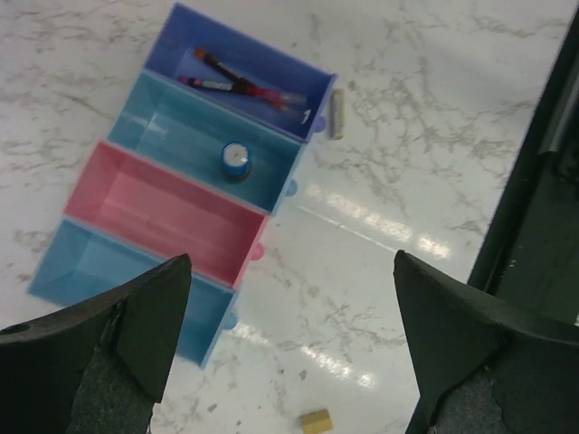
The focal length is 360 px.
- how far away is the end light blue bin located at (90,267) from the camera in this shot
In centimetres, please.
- Approximately 36.9 centimetres
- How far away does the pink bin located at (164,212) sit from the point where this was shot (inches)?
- Approximately 15.1 inches
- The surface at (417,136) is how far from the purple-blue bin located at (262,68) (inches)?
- Approximately 7.9 inches
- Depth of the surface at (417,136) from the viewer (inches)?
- Approximately 16.9 inches
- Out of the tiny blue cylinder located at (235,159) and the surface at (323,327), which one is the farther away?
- The surface at (323,327)
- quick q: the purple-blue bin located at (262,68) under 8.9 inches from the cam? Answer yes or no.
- No
